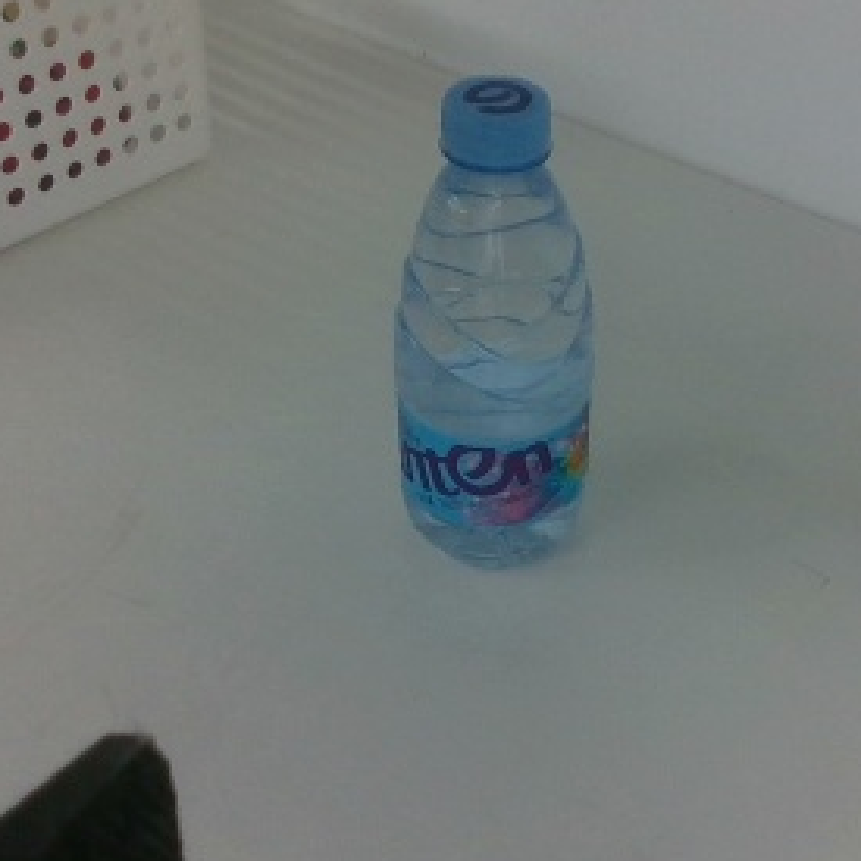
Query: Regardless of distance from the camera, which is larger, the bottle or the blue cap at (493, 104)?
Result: The bottle
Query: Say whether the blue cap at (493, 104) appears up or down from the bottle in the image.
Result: Up
